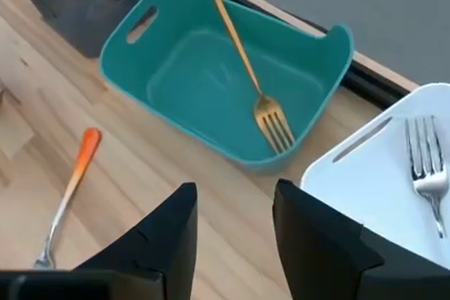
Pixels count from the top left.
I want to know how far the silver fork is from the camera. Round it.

0.29 m

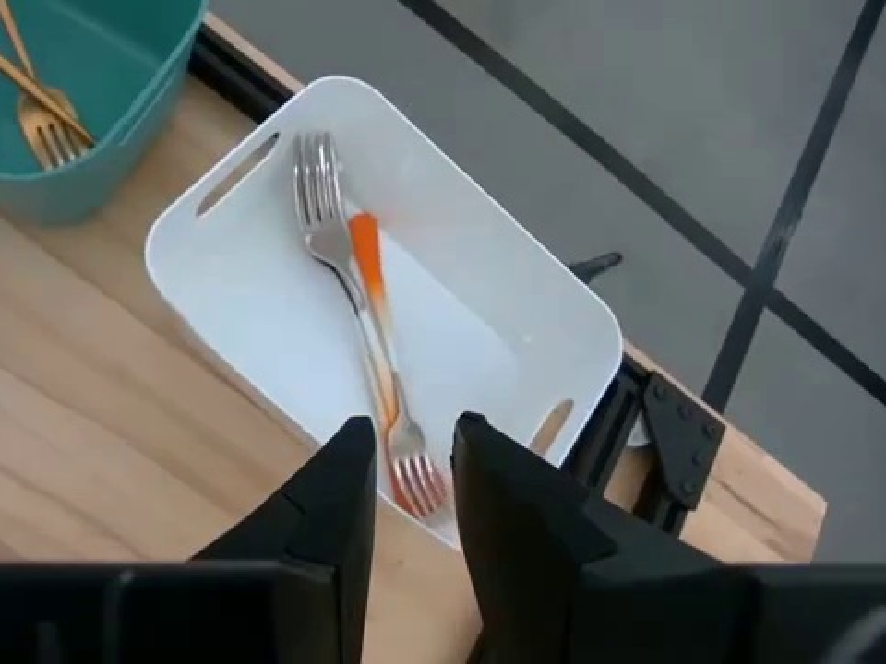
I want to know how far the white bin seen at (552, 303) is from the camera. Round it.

0.30 m

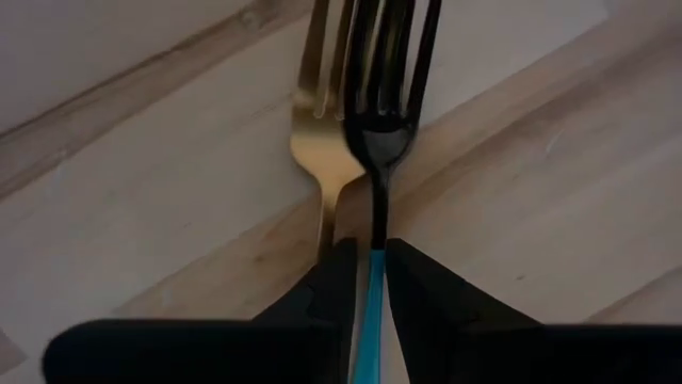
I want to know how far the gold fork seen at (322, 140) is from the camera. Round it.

0.09 m

